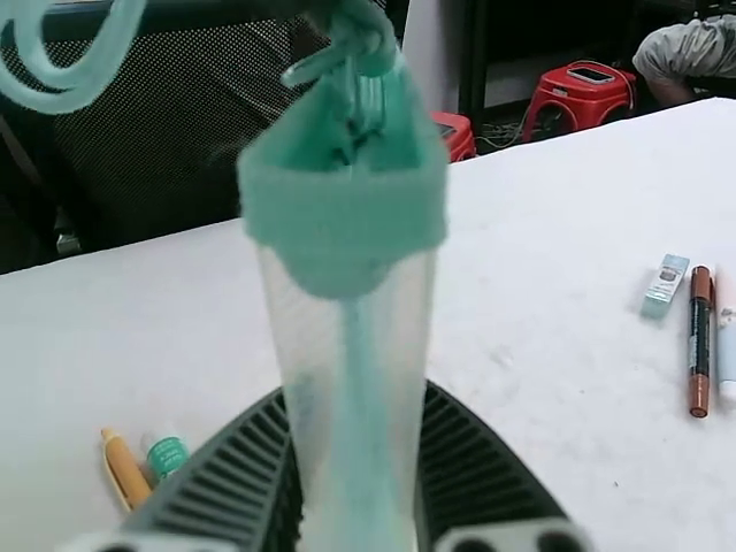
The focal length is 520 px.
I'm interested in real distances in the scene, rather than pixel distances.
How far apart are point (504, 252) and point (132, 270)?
313 mm

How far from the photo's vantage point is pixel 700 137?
0.49 metres

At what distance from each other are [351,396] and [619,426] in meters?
0.23

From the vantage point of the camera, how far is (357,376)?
93mm

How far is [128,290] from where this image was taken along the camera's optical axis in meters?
0.43

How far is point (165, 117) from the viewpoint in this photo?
59.9 centimetres

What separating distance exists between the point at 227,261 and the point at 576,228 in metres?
0.29

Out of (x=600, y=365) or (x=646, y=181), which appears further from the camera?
(x=646, y=181)

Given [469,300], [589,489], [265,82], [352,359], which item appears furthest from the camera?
[265,82]

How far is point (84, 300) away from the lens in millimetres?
427

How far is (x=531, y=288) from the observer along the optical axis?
36.6cm

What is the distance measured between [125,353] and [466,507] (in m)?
0.34

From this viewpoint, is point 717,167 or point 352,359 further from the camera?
point 717,167

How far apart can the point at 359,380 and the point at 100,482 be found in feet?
0.86

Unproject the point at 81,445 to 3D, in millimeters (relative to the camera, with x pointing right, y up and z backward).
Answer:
(-172, -99, -312)

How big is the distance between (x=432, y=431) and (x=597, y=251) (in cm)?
32.3

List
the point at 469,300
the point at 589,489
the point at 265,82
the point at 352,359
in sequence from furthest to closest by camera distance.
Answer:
1. the point at 265,82
2. the point at 469,300
3. the point at 589,489
4. the point at 352,359

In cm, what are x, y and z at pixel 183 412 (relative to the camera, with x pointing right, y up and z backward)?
(-11.4, -8.1, -32.0)

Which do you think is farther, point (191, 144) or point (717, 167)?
point (191, 144)

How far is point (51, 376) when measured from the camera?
362 mm

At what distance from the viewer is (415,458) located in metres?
0.11

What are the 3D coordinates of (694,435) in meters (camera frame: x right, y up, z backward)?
(0.164, -0.079, -0.264)

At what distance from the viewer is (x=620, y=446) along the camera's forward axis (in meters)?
0.26
